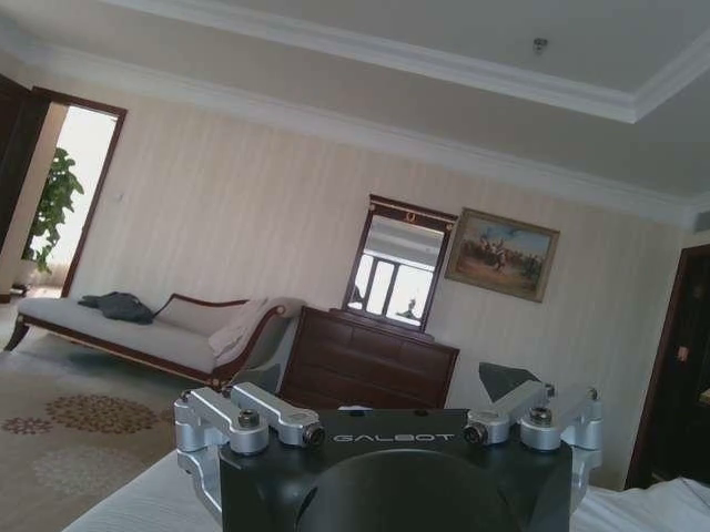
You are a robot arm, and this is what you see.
Which of these is closer to the viewer: pixel (368, 81) or pixel (436, 339)?
A) pixel (436, 339)
B) pixel (368, 81)
B)
what's the real distance pixel (425, 336) to pixel (8, 173)
A) 1.3 m
B) 2.2 m
C) 0.7 m
D) 3.8 m
D)
Find the distance between pixel (425, 336) and the camera.
A) 2.1 m
B) 3.3 m
B)
Can you tell if pixel (253, 328) is closer to the camera than pixel (8, 173)?
A) No
B) Yes
B)
Calculate the distance from pixel (368, 81) to pixel (78, 354).
A) 8.5 m
B) 5.0 m
C) 3.0 m
C)
How far back from the lens is pixel (618, 297)?
A) 7.2 m
B) 3.5 m
C) 1.7 m
D) 15.0 m
B)
distance camera pixel (78, 354)
A) 7.1 m
B) 3.3 m
C) 15.3 m
D) 32.7 m
B)
